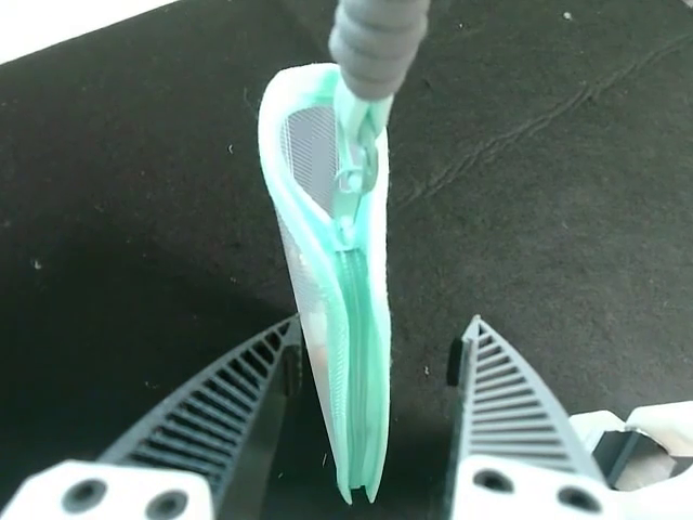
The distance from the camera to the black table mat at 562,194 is 0.419 meters.
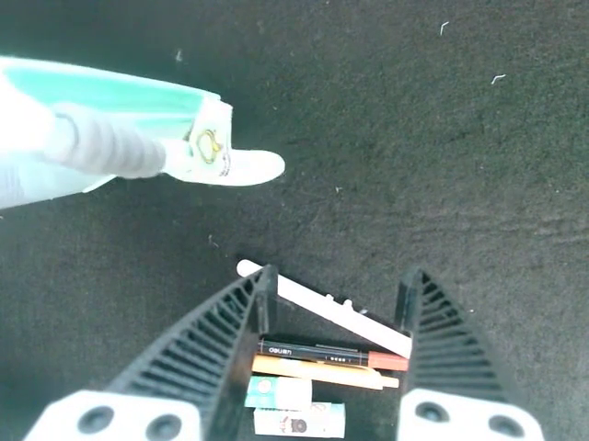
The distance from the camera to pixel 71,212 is 0.317 meters.
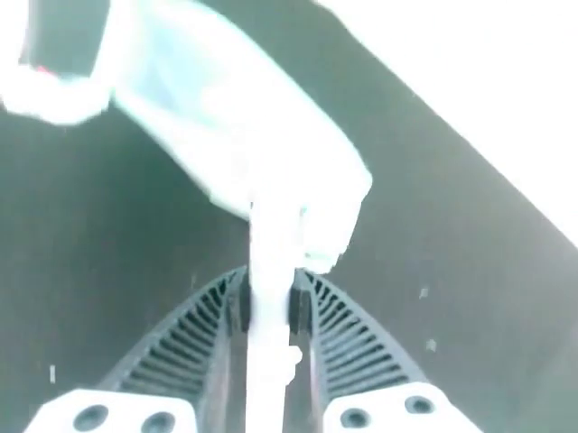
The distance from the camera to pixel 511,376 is 0.377 meters.
